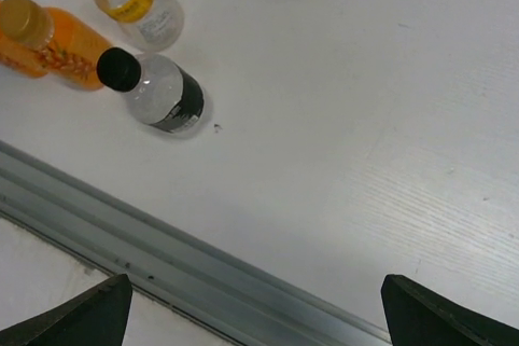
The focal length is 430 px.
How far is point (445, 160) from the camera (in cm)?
38.4
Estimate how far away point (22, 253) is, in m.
0.498
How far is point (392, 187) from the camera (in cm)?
39.5
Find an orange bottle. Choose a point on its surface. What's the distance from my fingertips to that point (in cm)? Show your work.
Where the fingertips would meet: pixel (254, 284), depth ≈ 14.9 cm
Orange bottle: pixel (67, 46), depth ≈ 40.9 cm
Forward = object depth − fingertip depth = 40.9 − 14.9 = 26.0 cm
Right of the fingertips ≈ -18.6 cm
Down from the fingertips ≈ -18.9 cm
Distance = √(forward² + right² + down²) = √(26.0² + (-18.6)² + (-18.9)²) = 37.1 cm
